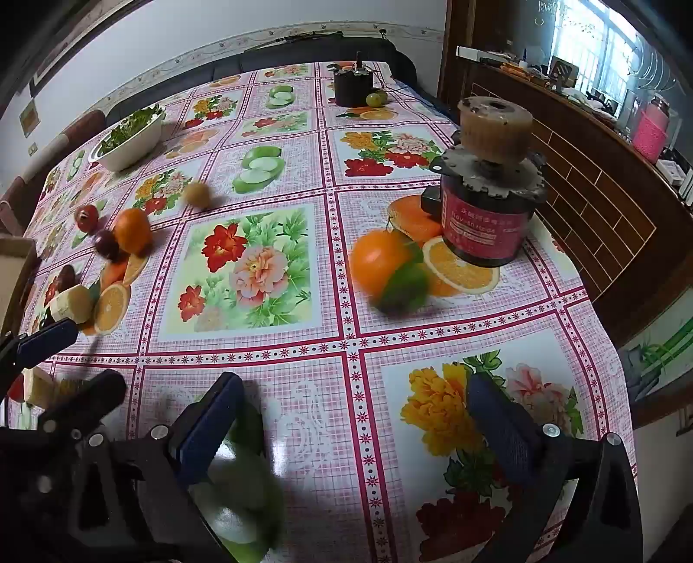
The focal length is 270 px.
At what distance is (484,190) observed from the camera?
0.106 m

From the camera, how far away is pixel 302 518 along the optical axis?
0.076m

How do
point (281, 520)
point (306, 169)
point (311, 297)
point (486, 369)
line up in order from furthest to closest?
point (306, 169) → point (311, 297) → point (486, 369) → point (281, 520)

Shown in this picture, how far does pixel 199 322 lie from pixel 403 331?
10.9 cm

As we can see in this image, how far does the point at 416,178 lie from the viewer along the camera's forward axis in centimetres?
19.5

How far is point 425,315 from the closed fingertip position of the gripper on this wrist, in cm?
4.4

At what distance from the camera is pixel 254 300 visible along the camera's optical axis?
137mm

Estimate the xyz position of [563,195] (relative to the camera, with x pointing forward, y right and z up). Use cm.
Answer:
(54.0, 59.4, 28.9)

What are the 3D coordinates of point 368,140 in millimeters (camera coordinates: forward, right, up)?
(233, 15, 158)

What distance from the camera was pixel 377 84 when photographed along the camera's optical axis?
0.361 metres

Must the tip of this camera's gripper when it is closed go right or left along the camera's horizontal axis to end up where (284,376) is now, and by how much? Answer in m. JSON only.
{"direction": "left", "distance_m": 0.032}

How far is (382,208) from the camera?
6.91 inches

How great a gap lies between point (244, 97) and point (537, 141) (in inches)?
31.16

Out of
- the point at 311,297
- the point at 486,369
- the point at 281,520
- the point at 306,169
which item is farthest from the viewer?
the point at 306,169

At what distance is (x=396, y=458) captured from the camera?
9.2 centimetres

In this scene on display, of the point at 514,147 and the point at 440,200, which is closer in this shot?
the point at 514,147

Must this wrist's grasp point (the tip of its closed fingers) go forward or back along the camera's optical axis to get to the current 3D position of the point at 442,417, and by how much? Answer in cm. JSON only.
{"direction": "back", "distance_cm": 2.8}

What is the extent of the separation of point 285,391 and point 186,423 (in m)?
0.048

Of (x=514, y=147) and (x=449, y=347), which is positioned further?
(x=449, y=347)

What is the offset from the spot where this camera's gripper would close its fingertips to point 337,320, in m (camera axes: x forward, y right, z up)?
(0.000, -0.009, 0.025)

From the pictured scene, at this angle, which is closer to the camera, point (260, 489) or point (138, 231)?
point (260, 489)

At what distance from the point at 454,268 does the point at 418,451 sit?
0.101 metres

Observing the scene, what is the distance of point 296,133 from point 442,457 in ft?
1.034

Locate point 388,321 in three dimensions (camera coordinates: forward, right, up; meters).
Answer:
(0.128, 0.017, -0.011)

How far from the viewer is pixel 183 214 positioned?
18.4cm

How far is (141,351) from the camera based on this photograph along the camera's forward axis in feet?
0.386
